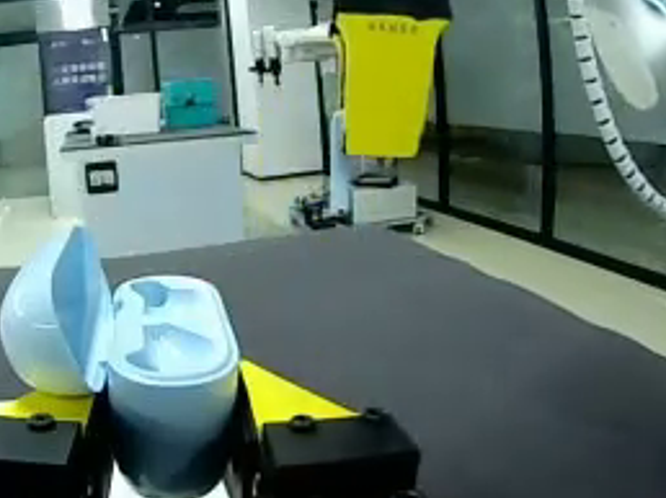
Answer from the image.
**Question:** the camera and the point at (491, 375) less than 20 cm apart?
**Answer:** nope

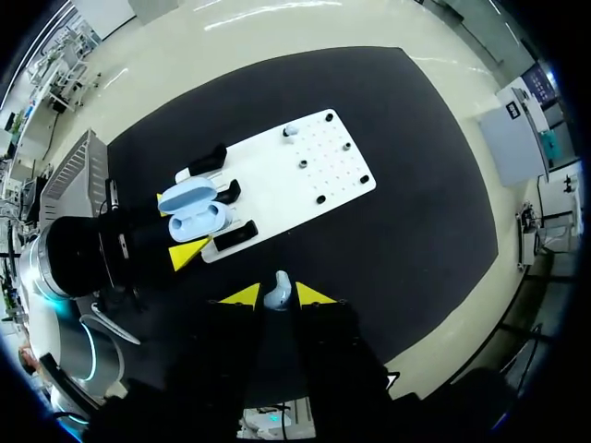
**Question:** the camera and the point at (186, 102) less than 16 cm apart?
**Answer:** nope

